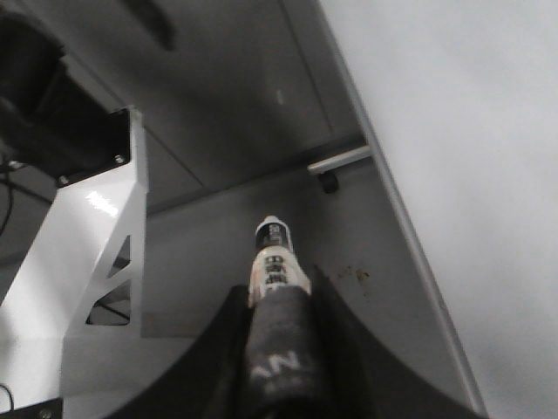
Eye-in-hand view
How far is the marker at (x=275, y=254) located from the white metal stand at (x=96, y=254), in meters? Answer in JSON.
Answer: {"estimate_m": 0.392}
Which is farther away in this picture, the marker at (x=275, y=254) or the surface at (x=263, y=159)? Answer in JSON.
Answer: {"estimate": "surface at (x=263, y=159)"}
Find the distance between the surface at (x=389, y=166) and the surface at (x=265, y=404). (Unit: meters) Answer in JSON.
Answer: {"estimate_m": 0.414}
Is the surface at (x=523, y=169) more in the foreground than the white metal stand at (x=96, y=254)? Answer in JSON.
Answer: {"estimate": true}
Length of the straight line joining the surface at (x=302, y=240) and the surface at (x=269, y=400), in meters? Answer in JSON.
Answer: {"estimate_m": 1.134}
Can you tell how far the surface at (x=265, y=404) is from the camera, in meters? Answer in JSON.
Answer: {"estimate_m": 0.064}
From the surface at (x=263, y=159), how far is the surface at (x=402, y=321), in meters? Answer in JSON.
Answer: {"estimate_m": 0.568}
